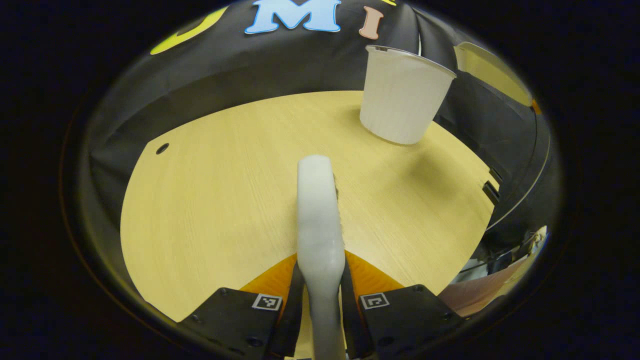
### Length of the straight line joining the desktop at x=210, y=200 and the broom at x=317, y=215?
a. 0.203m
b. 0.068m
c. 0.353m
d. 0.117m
a. 0.203m

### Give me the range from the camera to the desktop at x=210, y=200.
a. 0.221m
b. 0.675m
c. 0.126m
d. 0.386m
a. 0.221m

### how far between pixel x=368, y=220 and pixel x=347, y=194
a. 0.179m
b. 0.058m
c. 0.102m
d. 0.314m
b. 0.058m

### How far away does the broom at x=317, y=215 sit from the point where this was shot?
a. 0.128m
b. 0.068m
a. 0.128m

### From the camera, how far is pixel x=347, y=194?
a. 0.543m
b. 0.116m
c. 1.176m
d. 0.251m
d. 0.251m

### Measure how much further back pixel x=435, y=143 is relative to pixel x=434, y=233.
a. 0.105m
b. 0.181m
b. 0.181m

